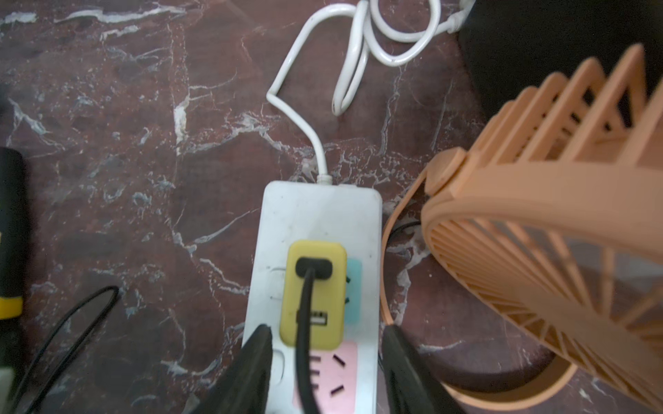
> If a fog effect that thickens with distance were added to this image, which of the orange desk fan @ (542, 213) or the yellow plug @ (328, 299) would stay more clearly visible?
the orange desk fan
> To keep the orange desk fan @ (542, 213) from colliding with the yellow plug @ (328, 299), which sideways direction in the image should it not be moved, right or left?
left
> Which edge should a side-to-side scan start from, left or right, if the orange desk fan @ (542, 213) is meant to come ahead of the yellow plug @ (328, 299)?
right
> To bring the camera into contact with one of the yellow plug @ (328, 299) or the orange desk fan @ (542, 213), which needs less travel?
the orange desk fan
